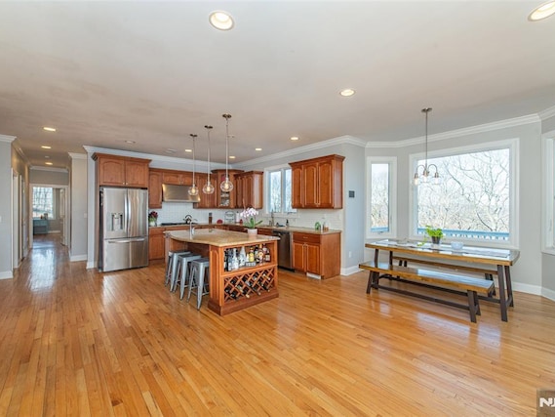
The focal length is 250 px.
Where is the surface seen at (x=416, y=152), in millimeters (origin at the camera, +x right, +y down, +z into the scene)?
(2867, -1139, 5100)

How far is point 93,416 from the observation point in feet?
5.56

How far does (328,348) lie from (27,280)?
558 cm

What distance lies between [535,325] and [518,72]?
2.78 m

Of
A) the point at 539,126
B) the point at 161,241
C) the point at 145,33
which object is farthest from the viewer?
the point at 161,241

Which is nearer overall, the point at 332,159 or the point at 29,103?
the point at 29,103

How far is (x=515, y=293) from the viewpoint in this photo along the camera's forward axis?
3.82 meters

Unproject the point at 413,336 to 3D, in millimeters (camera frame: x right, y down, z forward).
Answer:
(1443, 1355, 2641)

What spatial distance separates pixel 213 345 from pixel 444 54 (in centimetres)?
348

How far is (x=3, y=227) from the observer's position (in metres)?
5.02

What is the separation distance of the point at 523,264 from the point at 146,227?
23.5 ft

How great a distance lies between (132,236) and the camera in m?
5.71

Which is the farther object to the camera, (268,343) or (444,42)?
(268,343)

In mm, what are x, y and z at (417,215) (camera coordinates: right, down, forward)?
(2917, 141, 5152)

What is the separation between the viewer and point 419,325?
288 centimetres

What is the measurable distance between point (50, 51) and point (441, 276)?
489cm

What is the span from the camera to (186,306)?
3.58 m

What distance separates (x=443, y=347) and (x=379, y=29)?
289 centimetres

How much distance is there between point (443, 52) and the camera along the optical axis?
218 centimetres

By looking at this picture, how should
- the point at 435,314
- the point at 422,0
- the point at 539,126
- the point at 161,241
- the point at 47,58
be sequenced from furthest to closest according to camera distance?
the point at 161,241, the point at 539,126, the point at 435,314, the point at 47,58, the point at 422,0

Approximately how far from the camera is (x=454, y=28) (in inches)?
74.4

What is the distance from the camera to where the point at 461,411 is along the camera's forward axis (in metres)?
1.65

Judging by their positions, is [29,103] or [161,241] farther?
[161,241]
